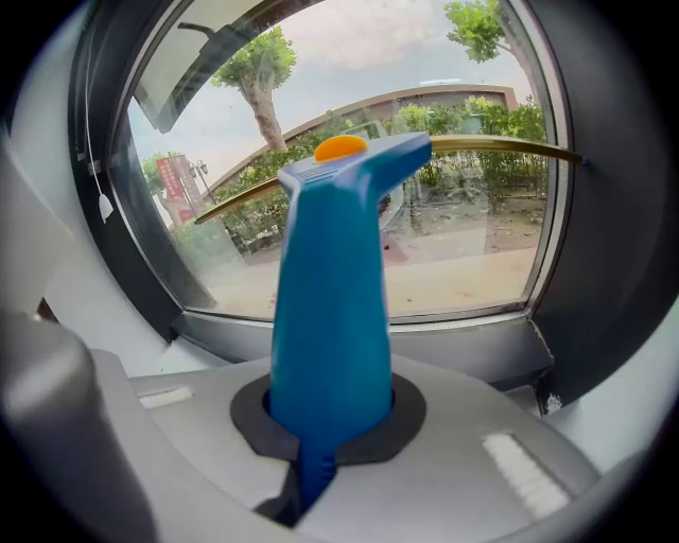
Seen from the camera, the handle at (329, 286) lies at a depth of 5.2 centimeters.
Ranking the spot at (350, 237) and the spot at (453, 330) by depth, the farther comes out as the spot at (453, 330).
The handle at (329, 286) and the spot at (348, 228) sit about 2.2 centimeters from each other.
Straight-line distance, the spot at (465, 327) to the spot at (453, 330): 1.5 centimeters.
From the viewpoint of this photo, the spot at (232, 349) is 26.2 centimeters away.
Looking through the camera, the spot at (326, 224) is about 5.7 centimeters away.
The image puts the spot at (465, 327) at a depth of 15.5 centimeters.
